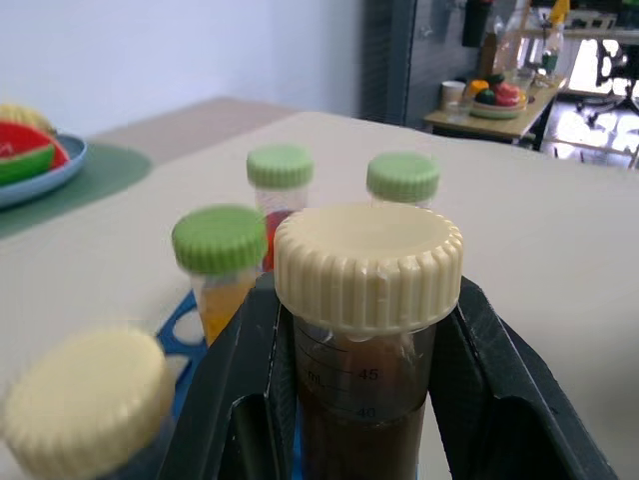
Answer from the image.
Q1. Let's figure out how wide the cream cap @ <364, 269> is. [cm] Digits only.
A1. 3

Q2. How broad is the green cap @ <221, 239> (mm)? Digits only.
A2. 34

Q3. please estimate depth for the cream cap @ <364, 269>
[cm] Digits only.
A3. 6

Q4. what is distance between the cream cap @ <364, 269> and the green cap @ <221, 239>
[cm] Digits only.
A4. 9

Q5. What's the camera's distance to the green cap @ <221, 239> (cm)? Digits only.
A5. 14

